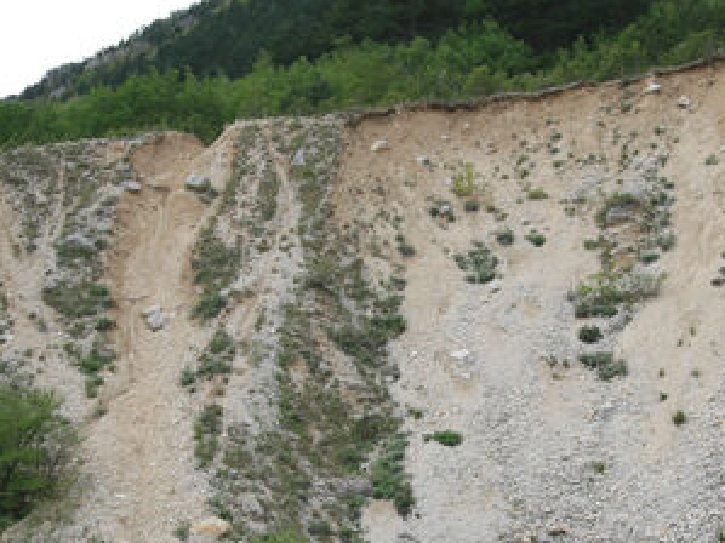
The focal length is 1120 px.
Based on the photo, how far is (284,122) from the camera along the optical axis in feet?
109

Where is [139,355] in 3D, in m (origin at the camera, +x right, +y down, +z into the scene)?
(-5.20, 1.97, 26.41)

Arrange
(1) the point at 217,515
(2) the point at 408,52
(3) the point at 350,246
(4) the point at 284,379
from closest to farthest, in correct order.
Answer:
(1) the point at 217,515, (4) the point at 284,379, (3) the point at 350,246, (2) the point at 408,52

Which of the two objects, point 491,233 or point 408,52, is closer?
point 491,233

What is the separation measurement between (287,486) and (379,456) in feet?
7.83

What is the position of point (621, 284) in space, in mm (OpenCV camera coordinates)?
(6348, 322, 27006)

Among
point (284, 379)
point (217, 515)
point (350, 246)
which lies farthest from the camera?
point (350, 246)

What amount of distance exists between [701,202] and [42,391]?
54.7 feet

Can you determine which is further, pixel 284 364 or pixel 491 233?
pixel 491 233

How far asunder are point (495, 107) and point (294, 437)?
573 inches

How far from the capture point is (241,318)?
26544 mm

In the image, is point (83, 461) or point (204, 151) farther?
point (204, 151)

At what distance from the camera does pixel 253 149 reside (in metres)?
32.5

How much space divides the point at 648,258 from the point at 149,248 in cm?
1312

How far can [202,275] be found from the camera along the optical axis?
2856 cm

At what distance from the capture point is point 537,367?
25.3 m

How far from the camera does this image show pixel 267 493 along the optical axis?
21242mm

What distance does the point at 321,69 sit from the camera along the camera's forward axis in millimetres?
40319

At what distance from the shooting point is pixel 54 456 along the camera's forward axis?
22476 millimetres

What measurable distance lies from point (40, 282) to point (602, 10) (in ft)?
82.2

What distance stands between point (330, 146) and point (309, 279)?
5986 mm

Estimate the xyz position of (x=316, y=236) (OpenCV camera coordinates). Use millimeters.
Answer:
(-1177, -895, 29176)

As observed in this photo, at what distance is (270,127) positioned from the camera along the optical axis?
33.3 m
